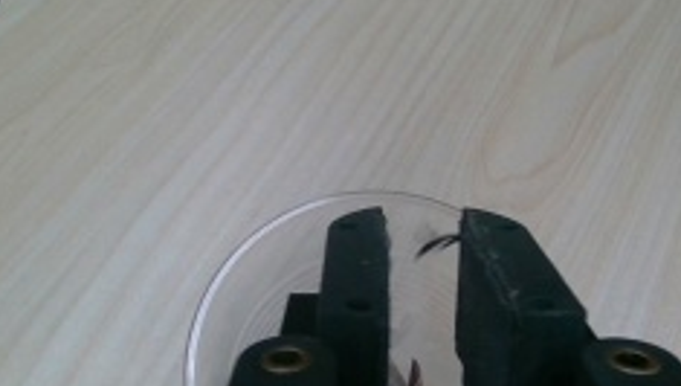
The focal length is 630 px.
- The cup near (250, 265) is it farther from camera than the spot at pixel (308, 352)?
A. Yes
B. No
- A. Yes
